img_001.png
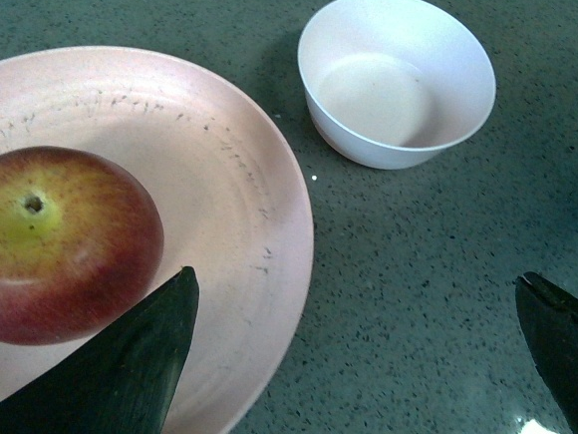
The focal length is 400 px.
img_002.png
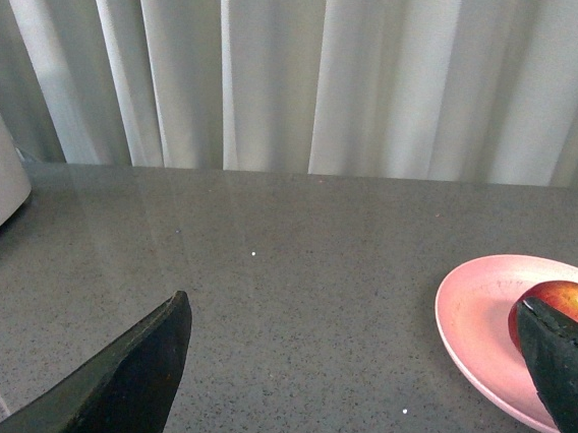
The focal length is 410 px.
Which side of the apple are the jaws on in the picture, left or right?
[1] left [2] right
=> 1
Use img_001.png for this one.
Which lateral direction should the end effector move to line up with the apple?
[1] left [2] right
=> 1
